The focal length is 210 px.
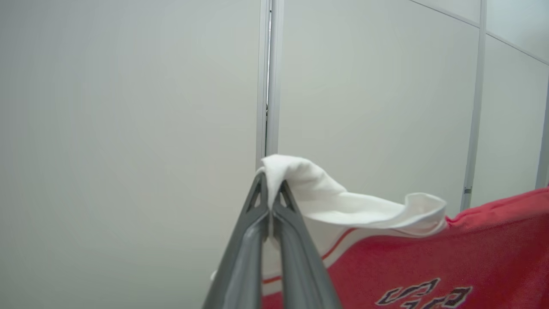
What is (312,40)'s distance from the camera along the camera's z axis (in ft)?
2.19

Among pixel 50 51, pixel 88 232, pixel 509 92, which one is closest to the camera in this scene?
pixel 50 51

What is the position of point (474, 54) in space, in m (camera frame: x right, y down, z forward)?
(0.920, -0.507, 0.921)

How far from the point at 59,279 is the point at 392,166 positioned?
1.16 m

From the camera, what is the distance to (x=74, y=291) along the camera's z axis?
555mm

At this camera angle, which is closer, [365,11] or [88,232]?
[88,232]

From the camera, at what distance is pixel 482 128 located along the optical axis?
0.99 m

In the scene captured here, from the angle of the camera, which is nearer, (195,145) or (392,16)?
(195,145)

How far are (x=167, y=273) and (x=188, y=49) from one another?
661mm

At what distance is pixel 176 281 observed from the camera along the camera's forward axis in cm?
64.5

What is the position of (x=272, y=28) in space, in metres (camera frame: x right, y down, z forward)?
(-0.007, -0.409, 0.628)

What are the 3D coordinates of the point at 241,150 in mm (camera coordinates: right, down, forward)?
(-106, -40, 654)

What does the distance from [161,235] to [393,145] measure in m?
0.89

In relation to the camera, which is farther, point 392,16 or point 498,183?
point 498,183

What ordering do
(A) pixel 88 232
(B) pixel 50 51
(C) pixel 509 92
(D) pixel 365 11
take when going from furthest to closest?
(C) pixel 509 92, (D) pixel 365 11, (A) pixel 88 232, (B) pixel 50 51

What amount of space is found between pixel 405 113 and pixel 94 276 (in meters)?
1.19

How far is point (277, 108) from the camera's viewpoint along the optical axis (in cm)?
66.9

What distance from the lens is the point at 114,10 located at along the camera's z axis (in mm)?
498

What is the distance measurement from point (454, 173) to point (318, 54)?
0.88 m

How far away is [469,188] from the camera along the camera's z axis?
102.1 centimetres

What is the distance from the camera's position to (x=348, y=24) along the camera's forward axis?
699 mm

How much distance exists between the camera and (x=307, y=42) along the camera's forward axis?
0.67m

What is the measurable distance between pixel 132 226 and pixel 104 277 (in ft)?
0.56
